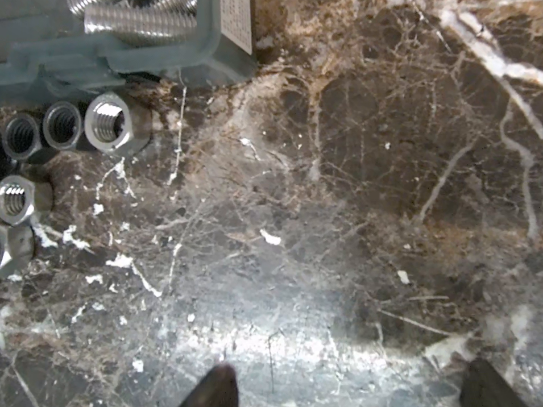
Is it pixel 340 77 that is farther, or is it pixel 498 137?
pixel 340 77

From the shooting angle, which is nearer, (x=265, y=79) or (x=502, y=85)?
(x=502, y=85)

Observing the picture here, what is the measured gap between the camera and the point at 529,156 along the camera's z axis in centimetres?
12.8

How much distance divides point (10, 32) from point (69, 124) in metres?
0.057

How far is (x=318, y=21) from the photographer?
156 millimetres

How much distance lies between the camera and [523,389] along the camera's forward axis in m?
0.134

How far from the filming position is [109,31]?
0.143 m

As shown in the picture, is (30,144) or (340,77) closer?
(340,77)

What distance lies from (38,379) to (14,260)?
0.179 ft

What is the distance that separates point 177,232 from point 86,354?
70 mm

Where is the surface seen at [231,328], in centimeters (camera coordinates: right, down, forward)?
(-1.5, 4.9, 17.7)

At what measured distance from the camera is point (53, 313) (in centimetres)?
21.1

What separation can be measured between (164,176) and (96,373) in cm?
9.0

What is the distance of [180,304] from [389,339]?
92 mm

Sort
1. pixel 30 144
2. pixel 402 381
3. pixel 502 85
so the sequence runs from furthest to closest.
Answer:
1. pixel 30 144
2. pixel 402 381
3. pixel 502 85

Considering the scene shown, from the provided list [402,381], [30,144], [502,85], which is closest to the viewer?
[502,85]

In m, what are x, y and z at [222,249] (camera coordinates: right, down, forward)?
(-0.019, 0.018, 0.177)

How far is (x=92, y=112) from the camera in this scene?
0.183 m

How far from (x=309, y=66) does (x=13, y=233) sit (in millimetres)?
154

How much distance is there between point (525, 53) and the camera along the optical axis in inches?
4.96

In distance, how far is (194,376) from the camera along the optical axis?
18.5cm

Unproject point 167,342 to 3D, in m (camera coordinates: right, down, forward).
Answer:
(-0.043, 0.056, 0.189)

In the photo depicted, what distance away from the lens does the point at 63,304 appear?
0.209 m
